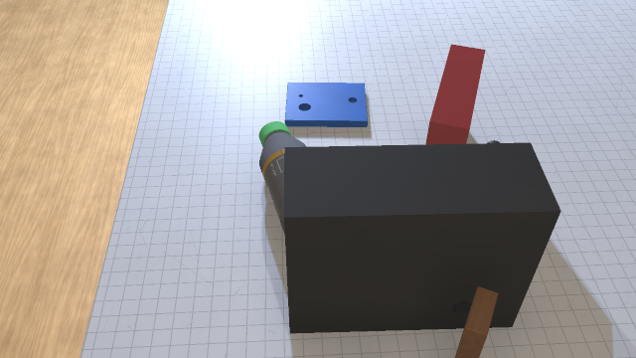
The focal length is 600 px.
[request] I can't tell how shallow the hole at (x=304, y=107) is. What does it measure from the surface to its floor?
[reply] 0.5 centimeters
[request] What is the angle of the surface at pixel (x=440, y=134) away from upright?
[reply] 0 degrees
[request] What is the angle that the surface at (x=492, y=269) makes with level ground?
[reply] 90 degrees
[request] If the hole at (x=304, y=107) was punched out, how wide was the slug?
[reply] 1.4 centimeters
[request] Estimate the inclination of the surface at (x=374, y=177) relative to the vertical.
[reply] 90 degrees
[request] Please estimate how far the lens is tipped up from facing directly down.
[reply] 46 degrees
